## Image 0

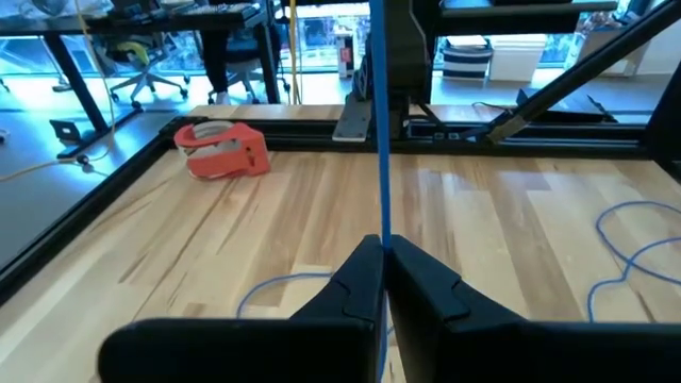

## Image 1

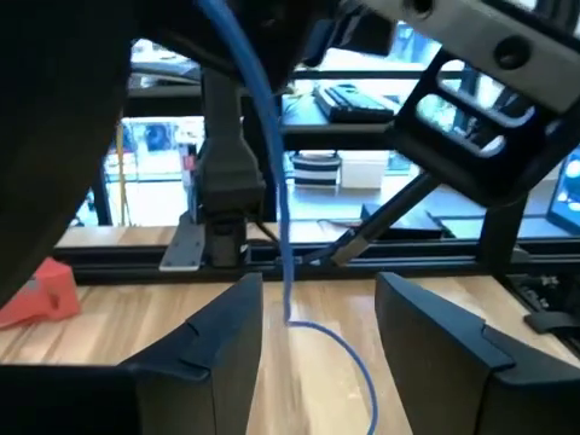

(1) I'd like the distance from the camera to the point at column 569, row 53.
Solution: 74 millimeters
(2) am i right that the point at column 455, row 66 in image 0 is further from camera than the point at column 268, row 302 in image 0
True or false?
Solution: True
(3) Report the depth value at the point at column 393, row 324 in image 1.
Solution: 87 millimeters
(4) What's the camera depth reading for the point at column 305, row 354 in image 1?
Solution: 392 millimeters
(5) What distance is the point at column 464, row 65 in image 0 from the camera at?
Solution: 2803 millimeters
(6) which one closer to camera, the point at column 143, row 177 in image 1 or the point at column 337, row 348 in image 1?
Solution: The point at column 337, row 348 in image 1
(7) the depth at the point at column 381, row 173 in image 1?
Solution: 3132 millimeters
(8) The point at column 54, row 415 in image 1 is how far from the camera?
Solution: 35 millimeters
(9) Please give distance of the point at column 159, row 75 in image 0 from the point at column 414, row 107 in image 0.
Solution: 3145 millimeters
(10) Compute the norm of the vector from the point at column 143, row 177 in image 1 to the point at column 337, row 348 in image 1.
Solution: 3182 millimeters
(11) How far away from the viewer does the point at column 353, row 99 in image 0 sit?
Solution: 621 millimeters
